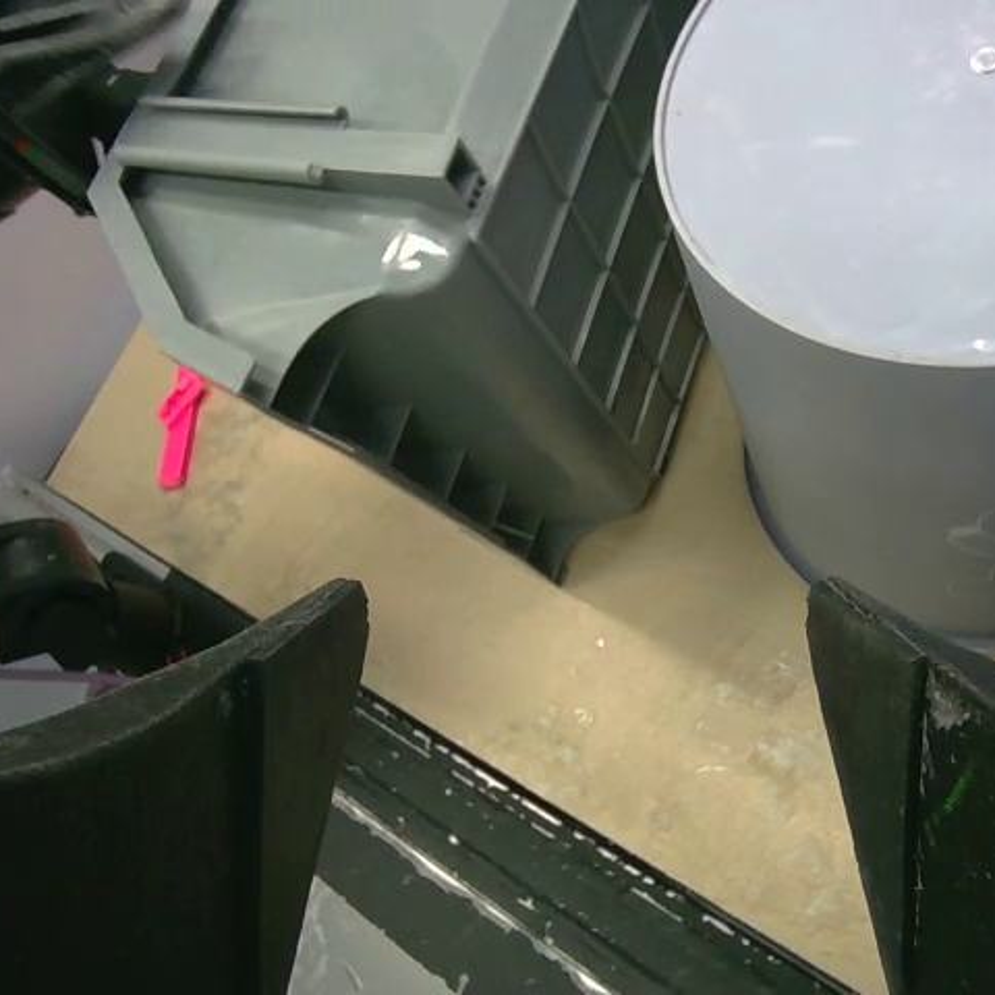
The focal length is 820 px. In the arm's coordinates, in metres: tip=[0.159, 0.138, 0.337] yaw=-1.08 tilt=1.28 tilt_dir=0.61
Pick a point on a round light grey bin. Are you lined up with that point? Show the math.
Round light grey bin: at (958, 216)
Going straight down, the gripper lands at: (825, 740)
Gap right in the picture ≈ 0.082 m
Gap up in the picture ≈ 0.106 m
Picture right, in the arm's axes = (cos(yaw), sin(yaw)) = (cos(-1.08), sin(-1.08)) = (0.471, -0.882)
Picture up, in the arm's axes = (-sin(yaw), cos(yaw)) = (0.882, 0.471)
Move = gap right · picture right + gap up · picture up = 0.082 · (0.471, -0.882) + 0.106 · (0.882, 0.471) = (0.132, -0.022) m
Target = tip + move = (0.159, 0.138) + (0.132, -0.022) = (0.291, 0.116) m
Distance to move = √(0.132² + (-0.022)²) = 0.134 m
Lined up (within 0.02 m)? 0.134 ≥ 0.02, so no
